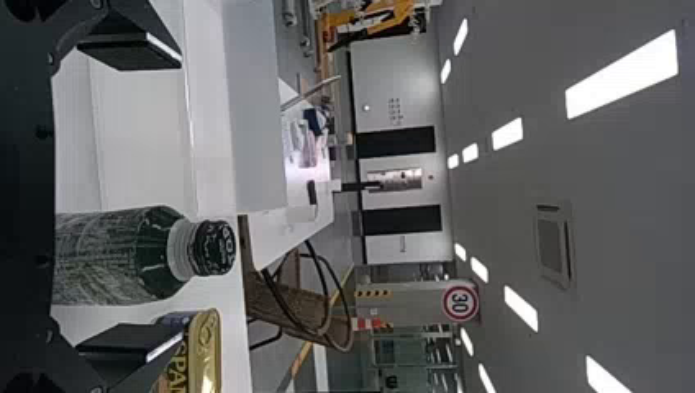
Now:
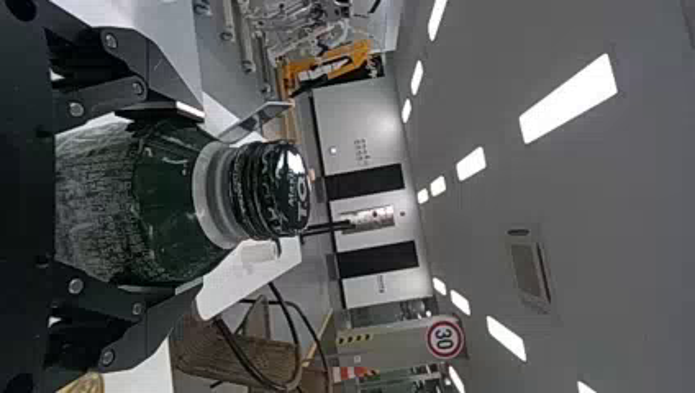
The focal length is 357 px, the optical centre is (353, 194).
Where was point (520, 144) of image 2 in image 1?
[562, 119]
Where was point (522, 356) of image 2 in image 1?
[534, 326]
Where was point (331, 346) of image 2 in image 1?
[351, 298]
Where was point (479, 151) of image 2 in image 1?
[518, 121]
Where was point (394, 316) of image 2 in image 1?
[412, 276]
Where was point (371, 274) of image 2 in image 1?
[394, 233]
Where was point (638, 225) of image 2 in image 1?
[674, 214]
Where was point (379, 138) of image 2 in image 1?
[414, 98]
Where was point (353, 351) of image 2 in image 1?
[370, 304]
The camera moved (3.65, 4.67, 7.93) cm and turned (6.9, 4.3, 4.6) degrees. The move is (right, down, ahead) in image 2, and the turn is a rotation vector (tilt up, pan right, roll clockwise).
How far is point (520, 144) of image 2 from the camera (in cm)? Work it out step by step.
Match in image 1: (562, 119)
Lens distortion: small
Without the rotation = (562, 119) rotated by (-6.9, -4.3, -4.6) degrees = (519, 151)
Parallax in y = 151 - 144 = 7 px, too small to triangulate
Depth: about 354.0 cm
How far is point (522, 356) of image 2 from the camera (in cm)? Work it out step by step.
Match in image 1: (534, 326)
Lens distortion: small
Without the rotation = (534, 326) rotated by (-6.9, -4.3, -4.6) degrees = (521, 357)
Parallax in x = 521 - 522 = -1 px, too small to triangulate
Depth: about 426.7 cm
